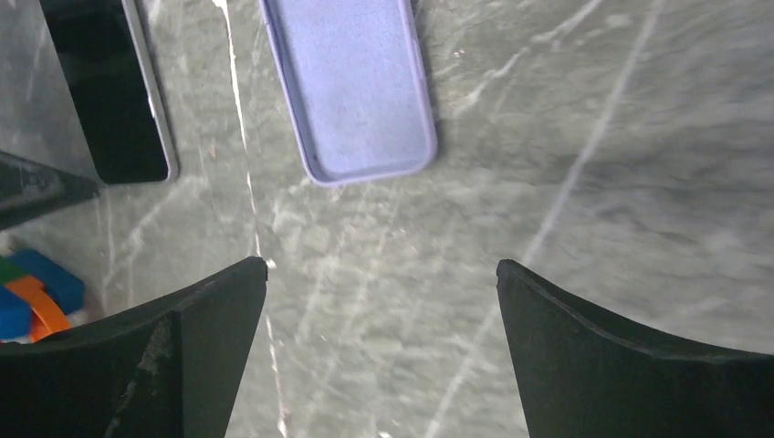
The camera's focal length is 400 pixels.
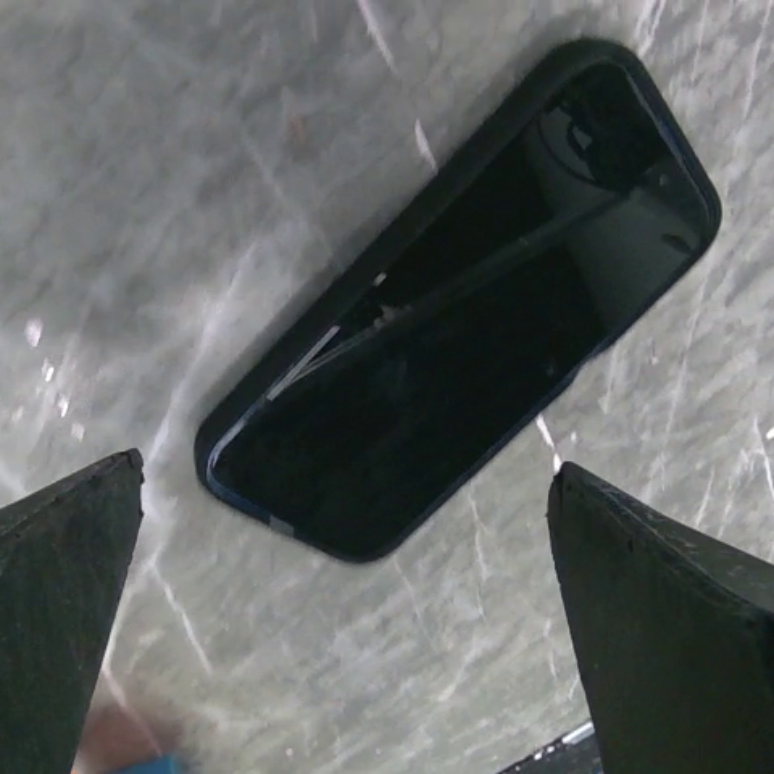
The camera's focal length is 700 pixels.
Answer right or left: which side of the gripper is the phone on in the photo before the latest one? Left.
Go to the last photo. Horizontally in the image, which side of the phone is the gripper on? Left.
